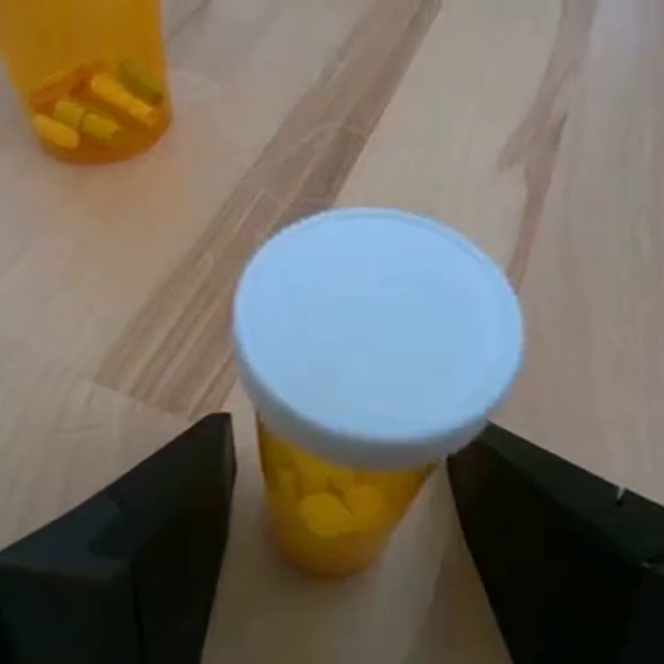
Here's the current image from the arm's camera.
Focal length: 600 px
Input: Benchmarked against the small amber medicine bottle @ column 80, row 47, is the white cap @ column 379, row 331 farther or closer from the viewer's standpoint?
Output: Closer
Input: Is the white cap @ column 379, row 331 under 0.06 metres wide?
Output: Yes
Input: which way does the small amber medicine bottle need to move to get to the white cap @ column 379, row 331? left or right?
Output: Right
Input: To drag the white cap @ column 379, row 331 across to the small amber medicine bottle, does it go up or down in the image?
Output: Up
